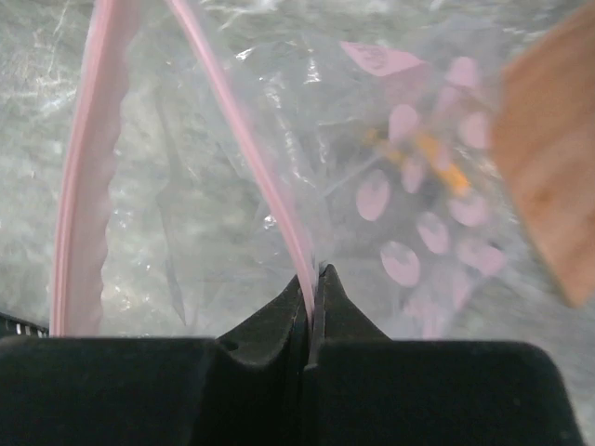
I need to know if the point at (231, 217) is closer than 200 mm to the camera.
no
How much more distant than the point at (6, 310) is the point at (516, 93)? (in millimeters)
52 mm
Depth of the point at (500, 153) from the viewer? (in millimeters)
321 mm
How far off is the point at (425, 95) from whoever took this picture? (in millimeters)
312 mm
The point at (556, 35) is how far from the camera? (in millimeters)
326 mm
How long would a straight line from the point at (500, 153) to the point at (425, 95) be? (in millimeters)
81 mm
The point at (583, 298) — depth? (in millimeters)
351 mm
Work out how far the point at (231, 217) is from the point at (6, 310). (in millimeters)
150 mm
